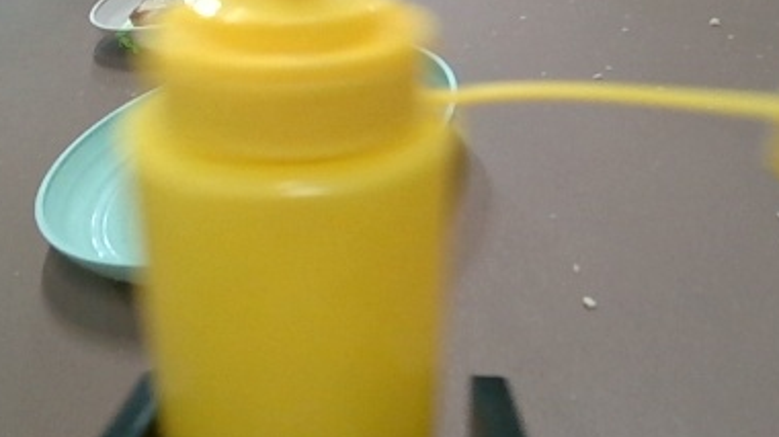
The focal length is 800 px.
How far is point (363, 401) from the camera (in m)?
0.12
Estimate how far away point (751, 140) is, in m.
0.32
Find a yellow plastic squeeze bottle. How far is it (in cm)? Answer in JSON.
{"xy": [294, 156], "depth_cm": 10.3}
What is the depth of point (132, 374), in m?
0.28
